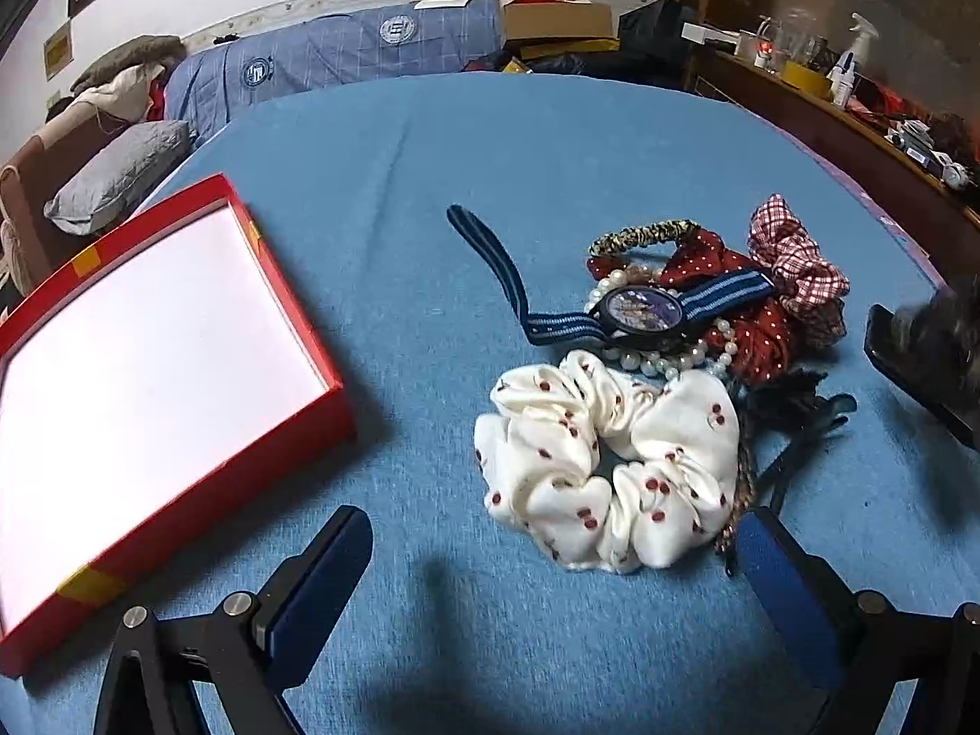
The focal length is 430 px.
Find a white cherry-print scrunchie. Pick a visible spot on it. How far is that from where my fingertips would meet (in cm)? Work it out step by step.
Where the fingertips would meet: pixel (554, 496), depth ≈ 13.1 cm
White cherry-print scrunchie: pixel (665, 502), depth ≈ 11.1 cm
Forward = object depth - fingertip depth = 11.1 - 13.1 = -2.0 cm
Right of the fingertips ≈ 3.0 cm
Down from the fingertips ≈ -0.3 cm
Total distance = √(forward² + right² + down²) = √((-2.0)² + 3.0² + (-0.3)²) = 3.6 cm
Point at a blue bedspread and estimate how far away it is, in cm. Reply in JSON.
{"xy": [482, 686], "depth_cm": 10.7}
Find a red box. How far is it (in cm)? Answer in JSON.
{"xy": [315, 414], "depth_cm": 13.2}
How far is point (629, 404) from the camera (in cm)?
14.9
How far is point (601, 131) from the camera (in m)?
0.395
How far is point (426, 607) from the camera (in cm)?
12.0
